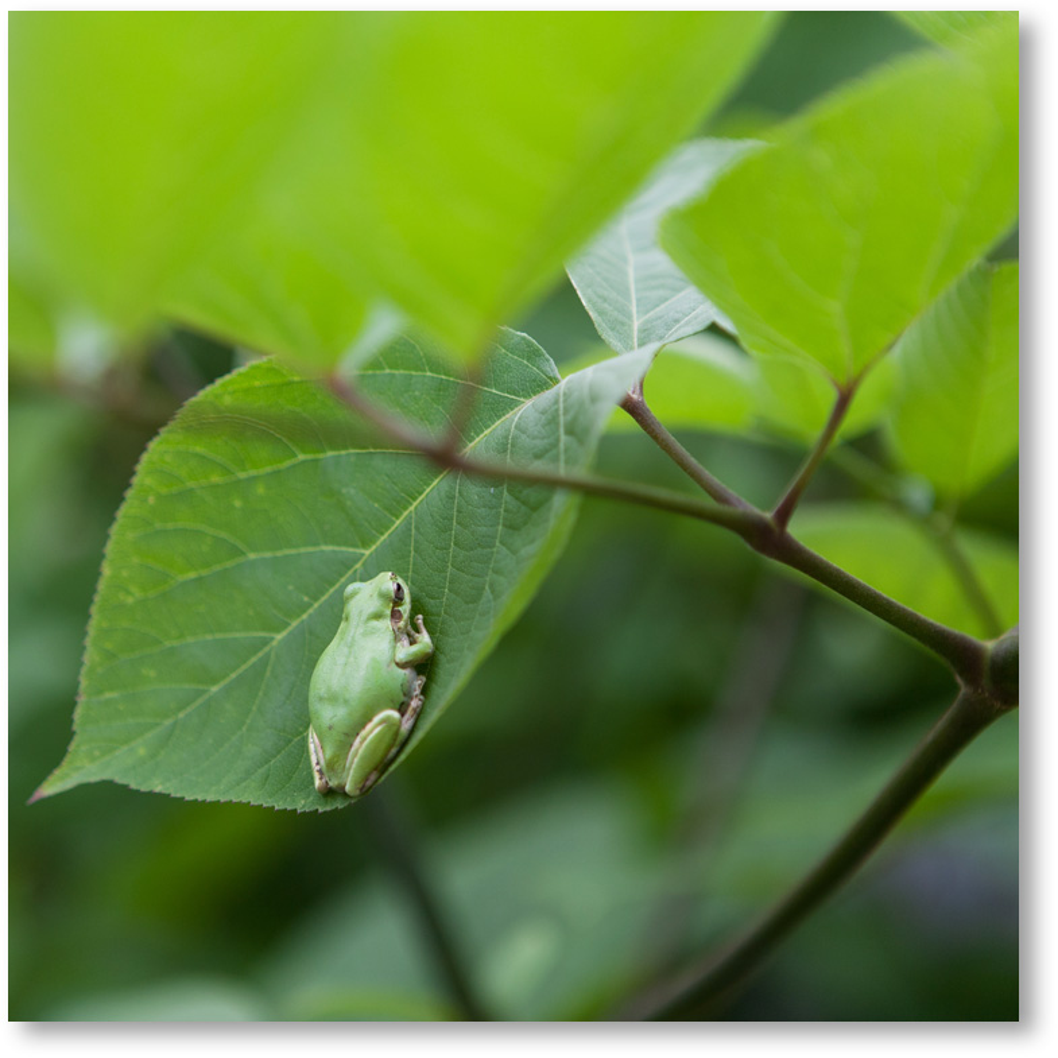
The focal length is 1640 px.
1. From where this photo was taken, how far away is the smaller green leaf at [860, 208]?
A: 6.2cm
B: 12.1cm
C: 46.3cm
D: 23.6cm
D
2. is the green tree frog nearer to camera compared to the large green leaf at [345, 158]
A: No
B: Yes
A
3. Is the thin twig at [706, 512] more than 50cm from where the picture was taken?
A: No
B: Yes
A
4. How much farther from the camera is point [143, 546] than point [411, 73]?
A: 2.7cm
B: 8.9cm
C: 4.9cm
B
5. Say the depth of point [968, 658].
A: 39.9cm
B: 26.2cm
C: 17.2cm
B
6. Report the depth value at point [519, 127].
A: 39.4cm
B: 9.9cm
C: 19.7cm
C
